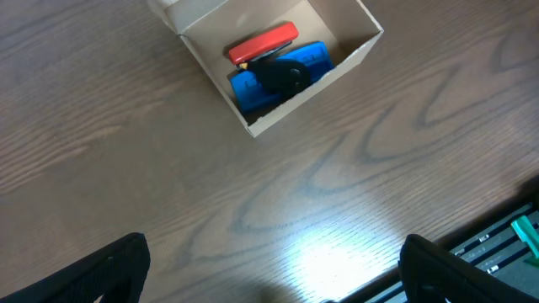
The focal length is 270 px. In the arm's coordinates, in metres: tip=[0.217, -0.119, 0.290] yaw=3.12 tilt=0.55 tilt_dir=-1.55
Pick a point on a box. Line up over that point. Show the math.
Box: pixel (214, 23)
Going straight down, the gripper lands at: (275, 194)
Gap right in the picture ≈ -0.077 m
Gap up in the picture ≈ 0.215 m
Picture right, in the arm's axes = (cos(yaw), sin(yaw)) = (cos(3.12), sin(3.12)) = (-1.000, 0.022)
Picture up, in the arm's axes = (-sin(yaw), cos(yaw)) = (-0.022, -1.000)
Move = gap right * picture right + gap up * picture up = -0.077 * (-1.000, 0.022) + 0.215 * (-0.022, -1.000) = (0.072, -0.217) m
New position = tip + move = (0.217, -0.119) + (0.072, -0.217) = (0.289, -0.336) m
Distance to move = sqrt(0.072^2 + (-0.217)^2) = 0.229 m
Lined up before the move (within 0.02 m)? 0.229 >= 0.02, so no
